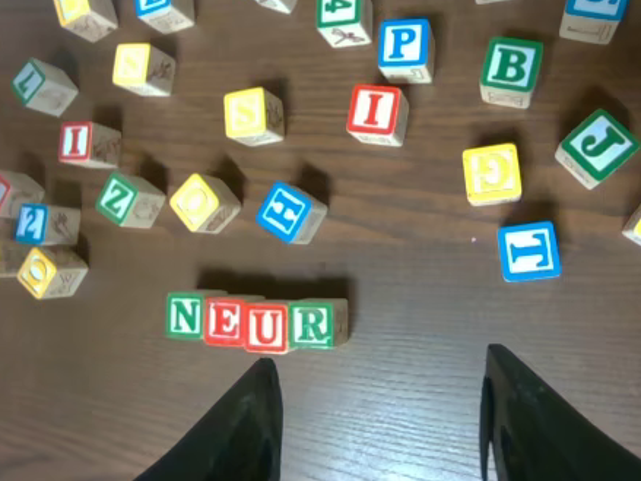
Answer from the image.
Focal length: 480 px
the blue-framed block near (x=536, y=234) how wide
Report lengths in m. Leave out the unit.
0.031
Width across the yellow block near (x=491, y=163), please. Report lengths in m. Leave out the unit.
0.030
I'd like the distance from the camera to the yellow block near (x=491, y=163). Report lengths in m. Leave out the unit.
0.270
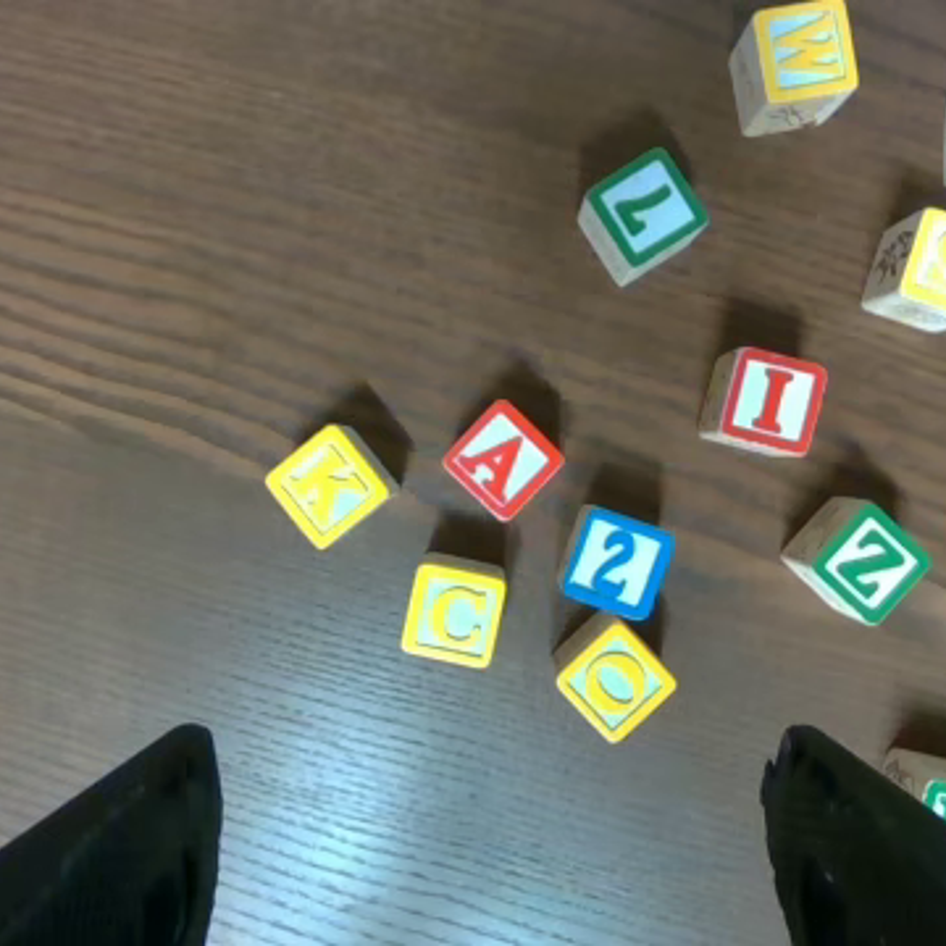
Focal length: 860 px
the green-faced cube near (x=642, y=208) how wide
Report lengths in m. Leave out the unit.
0.036
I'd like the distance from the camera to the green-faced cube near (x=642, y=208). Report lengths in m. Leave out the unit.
0.274
